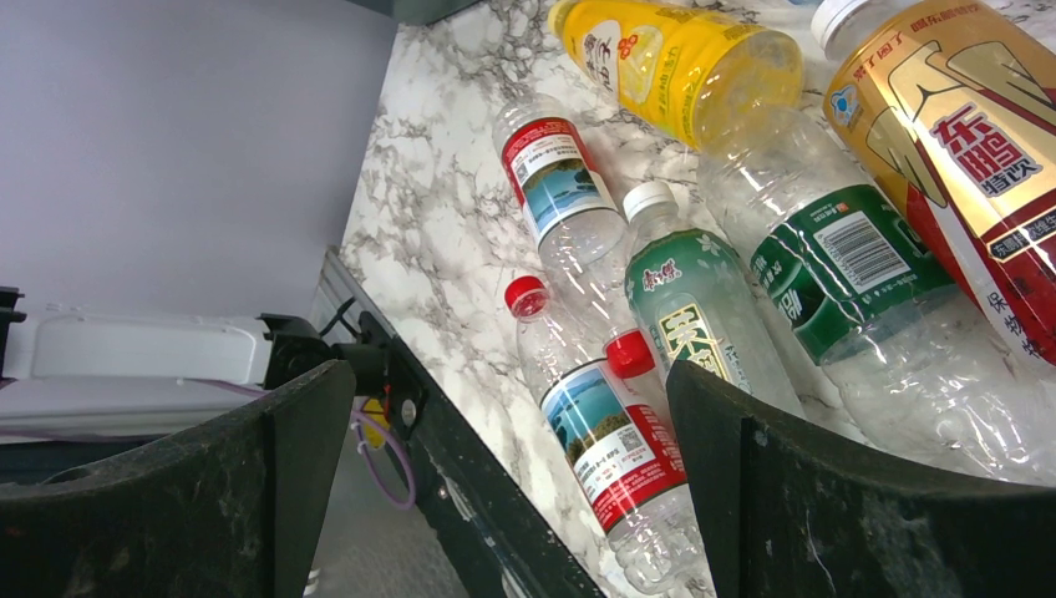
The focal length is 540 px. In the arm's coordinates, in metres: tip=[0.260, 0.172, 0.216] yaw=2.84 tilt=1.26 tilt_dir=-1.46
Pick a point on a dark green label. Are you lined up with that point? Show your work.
Dark green label: at (847, 262)
Where the gripper would land if it went straight down: (791, 381)
Offset right in the image ~ 0.040 m
Offset up in the image ~ 0.046 m
Image right, in the arm's axes = (cos(yaw), sin(yaw)) = (cos(2.84), sin(2.84)) = (-0.955, 0.297)
Image up, in the arm's axes = (-sin(yaw), cos(yaw)) = (-0.297, -0.955)
Move = offset right * image right + offset up * image up = 0.040 * (-0.955, 0.297) + 0.046 * (-0.297, -0.955) = (-0.052, -0.032) m
Target = tip + move = (0.260, 0.172) + (-0.052, -0.032) = (0.208, 0.140) m
Length of the move = sqrt((-0.052)**2 + (-0.032)**2) = 0.061 m
Lined up (within 0.02 m)? 0.061 >= 0.02, so no
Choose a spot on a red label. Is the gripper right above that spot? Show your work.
Red label: at (610, 436)
Where the gripper would land if it went straight down: (791, 381)
Offset right in the image ~ -0.097 m
Offset up in the image ~ -0.028 m
Image right, in the arm's axes = (cos(yaw), sin(yaw)) = (cos(2.84), sin(2.84)) = (-0.955, 0.297)
Image up, in the arm's axes = (-sin(yaw), cos(yaw)) = (-0.297, -0.955)
Move = offset right * image right + offset up * image up = -0.097 * (-0.955, 0.297) + (-0.028) * (-0.297, -0.955) = (0.101, -0.002) m
Target = tip + move = (0.260, 0.172) + (0.101, -0.002) = (0.361, 0.170) m
Length of the move = sqrt(0.101**2 + (-0.002)**2) = 0.101 m
Lined up (within 0.02 m)? 0.101 >= 0.02, so no
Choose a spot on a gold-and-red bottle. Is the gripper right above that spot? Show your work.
Gold-and-red bottle: at (971, 137)
Where the gripper would land if it went straight down: (791, 381)
Offset right in the image ~ 0.086 m
Offset up in the image ~ 0.079 m
Image right, in the arm's axes = (cos(yaw), sin(yaw)) = (cos(2.84), sin(2.84)) = (-0.955, 0.297)
Image up, in the arm's axes = (-sin(yaw), cos(yaw)) = (-0.297, -0.955)
Move = offset right * image right + offset up * image up = 0.086 * (-0.955, 0.297) + 0.079 * (-0.297, -0.955) = (-0.106, -0.050) m
Target = tip + move = (0.260, 0.172) + (-0.106, -0.050) = (0.154, 0.122) m
Length of the move = sqrt((-0.106)**2 + (-0.050)**2) = 0.117 m
Lined up (within 0.02 m)? 0.117 >= 0.02, so no
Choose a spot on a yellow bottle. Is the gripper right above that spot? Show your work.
Yellow bottle: at (679, 62)
Where the gripper would land if it went straight down: (791, 381)
Offset right in the image ~ -0.022 m
Offset up in the image ~ 0.162 m
Image right, in the arm's axes = (cos(yaw), sin(yaw)) = (cos(2.84), sin(2.84)) = (-0.955, 0.297)
Image up, in the arm's axes = (-sin(yaw), cos(yaw)) = (-0.297, -0.955)
Move = offset right * image right + offset up * image up = -0.022 * (-0.955, 0.297) + 0.162 * (-0.297, -0.955) = (-0.027, -0.161) m
Target = tip + move = (0.260, 0.172) + (-0.027, -0.161) = (0.233, 0.011) m
Length of the move = sqrt((-0.027)**2 + (-0.161)**2) = 0.163 m
Lined up (within 0.02 m)? 0.163 >= 0.02, so no
